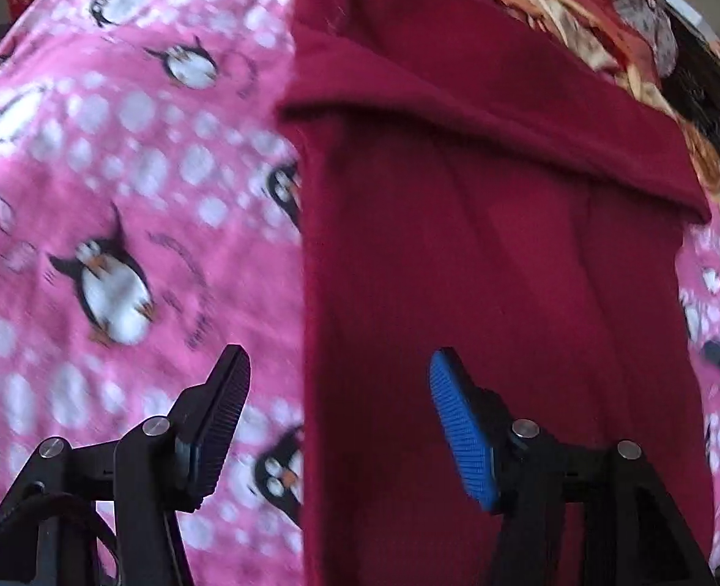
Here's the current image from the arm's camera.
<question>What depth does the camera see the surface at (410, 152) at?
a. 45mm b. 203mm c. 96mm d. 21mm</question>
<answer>b</answer>
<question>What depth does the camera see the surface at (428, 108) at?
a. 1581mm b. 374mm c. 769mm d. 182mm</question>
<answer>d</answer>
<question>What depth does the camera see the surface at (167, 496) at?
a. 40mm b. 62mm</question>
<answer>b</answer>
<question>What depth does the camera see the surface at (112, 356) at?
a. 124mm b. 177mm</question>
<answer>a</answer>
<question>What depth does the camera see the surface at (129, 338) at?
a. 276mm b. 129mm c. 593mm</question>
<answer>b</answer>
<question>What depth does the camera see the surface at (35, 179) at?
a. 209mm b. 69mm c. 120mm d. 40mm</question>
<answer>c</answer>
